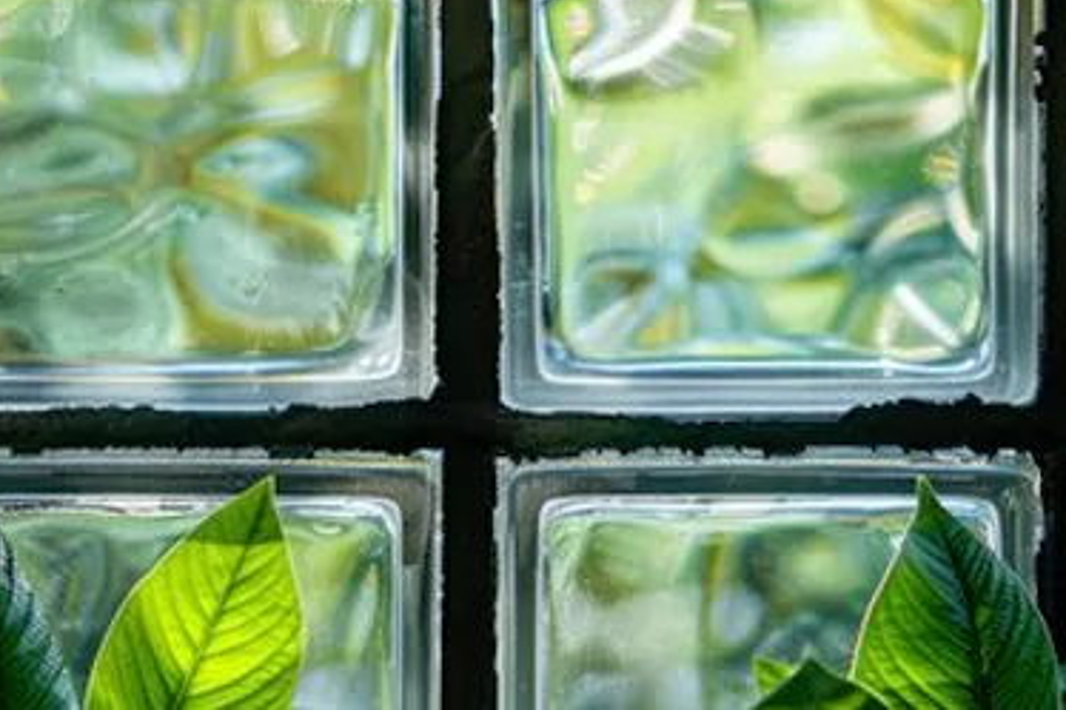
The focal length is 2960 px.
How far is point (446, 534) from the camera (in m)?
1.068
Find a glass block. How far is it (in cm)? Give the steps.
Pixel: (765, 166)
Edges: (503, 183), (1033, 149)
Span in the image = √((1033 - 503)² + (183 - 149)²) = 531 px
True span ≈ 19.0 cm
Distance from the camera = focal length · true span / span in the image = 2960 · 19.0 / 531 = 105.9 cm
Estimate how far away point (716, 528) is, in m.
1.068
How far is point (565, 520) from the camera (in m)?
1.068
